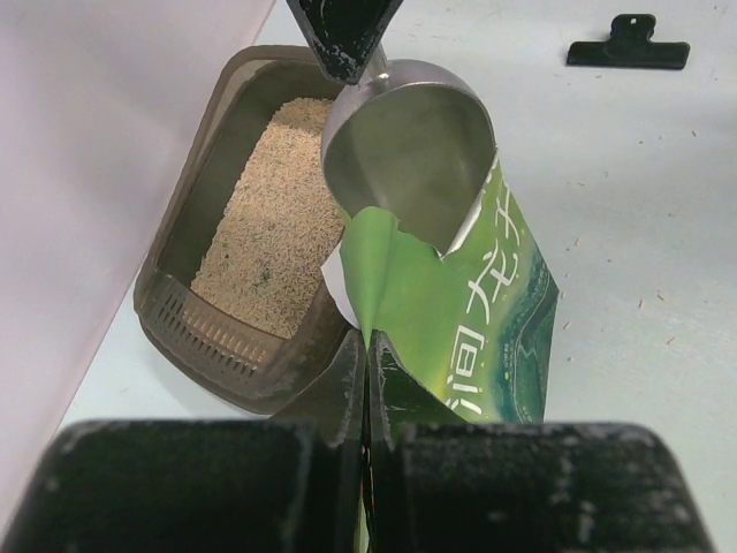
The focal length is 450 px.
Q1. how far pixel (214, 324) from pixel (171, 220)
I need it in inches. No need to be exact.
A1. 5 inches

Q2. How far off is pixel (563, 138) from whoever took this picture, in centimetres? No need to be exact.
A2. 43 centimetres

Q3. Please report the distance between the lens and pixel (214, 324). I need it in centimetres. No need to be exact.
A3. 44 centimetres

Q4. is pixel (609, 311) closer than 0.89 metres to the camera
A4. yes

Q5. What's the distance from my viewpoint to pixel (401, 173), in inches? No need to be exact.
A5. 9 inches

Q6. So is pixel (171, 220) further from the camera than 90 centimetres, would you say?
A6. no

